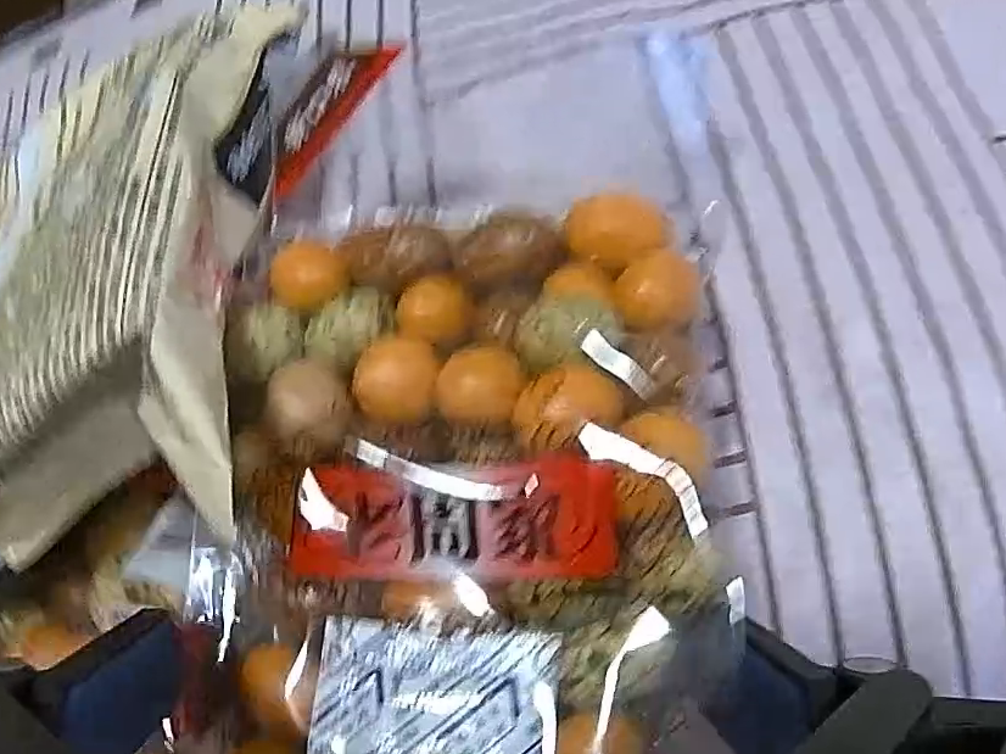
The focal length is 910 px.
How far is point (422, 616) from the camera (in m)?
0.136
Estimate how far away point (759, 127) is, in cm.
18.6
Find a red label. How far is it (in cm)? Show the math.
Pixel: (529, 519)
Edges: (451, 474), (454, 573)
Size in the image = √((454 − 451)² + (573 − 474)²) = 99 px
Actual size ≈ 1.6 cm
Distance from the camera = focal length × actual size ÷ size in the image = 910 × 1.6 ÷ 99 = 14.7 cm
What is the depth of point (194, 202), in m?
0.157
